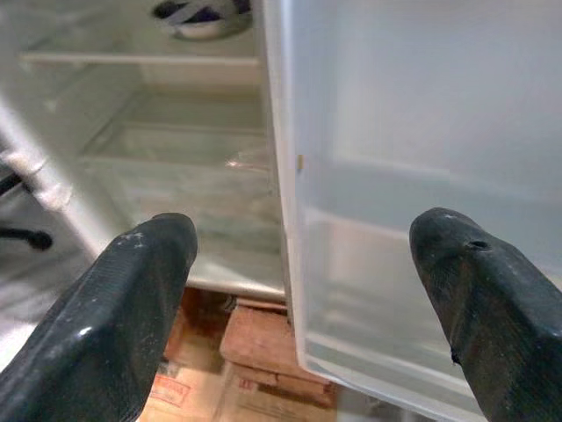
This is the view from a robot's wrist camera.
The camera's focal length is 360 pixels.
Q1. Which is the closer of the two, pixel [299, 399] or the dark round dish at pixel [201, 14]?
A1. dark round dish at pixel [201, 14]

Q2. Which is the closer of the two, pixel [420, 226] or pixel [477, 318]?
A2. pixel [477, 318]

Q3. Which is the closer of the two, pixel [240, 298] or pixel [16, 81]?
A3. pixel [16, 81]

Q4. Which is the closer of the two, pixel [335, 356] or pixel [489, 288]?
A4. pixel [489, 288]

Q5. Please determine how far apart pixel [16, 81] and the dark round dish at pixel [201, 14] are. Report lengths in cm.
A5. 26.2

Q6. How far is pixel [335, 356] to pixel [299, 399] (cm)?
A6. 38.2

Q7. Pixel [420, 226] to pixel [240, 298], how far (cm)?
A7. 64.2

